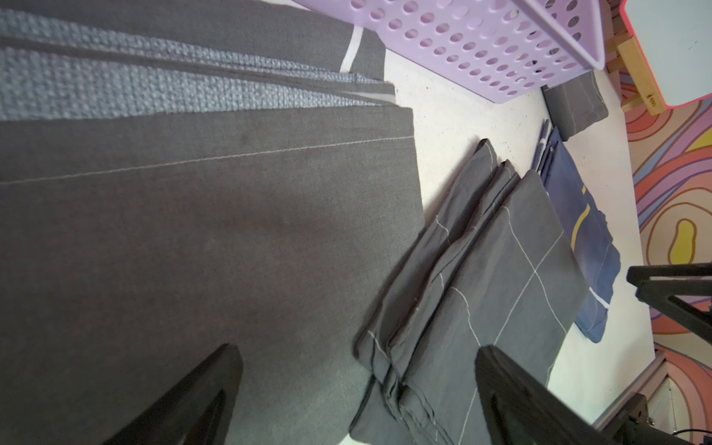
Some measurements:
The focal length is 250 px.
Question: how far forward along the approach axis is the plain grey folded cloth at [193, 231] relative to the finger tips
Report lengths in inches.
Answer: 1.6 in

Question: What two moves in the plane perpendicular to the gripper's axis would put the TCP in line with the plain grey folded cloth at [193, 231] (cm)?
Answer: 7.6 cm to the left, 3.0 cm up

